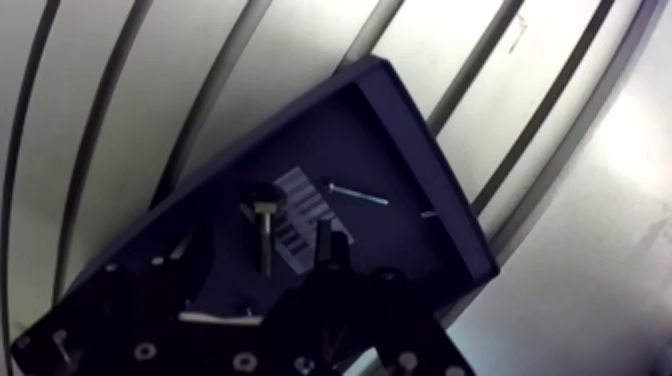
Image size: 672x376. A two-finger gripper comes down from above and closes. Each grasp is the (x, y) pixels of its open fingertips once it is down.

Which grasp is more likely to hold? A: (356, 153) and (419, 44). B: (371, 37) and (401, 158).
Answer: A

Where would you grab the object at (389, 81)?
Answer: [[389, 165], [441, 131]]

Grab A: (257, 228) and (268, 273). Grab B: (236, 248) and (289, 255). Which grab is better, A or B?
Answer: B

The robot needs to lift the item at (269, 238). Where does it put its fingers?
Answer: [[214, 214], [308, 236]]

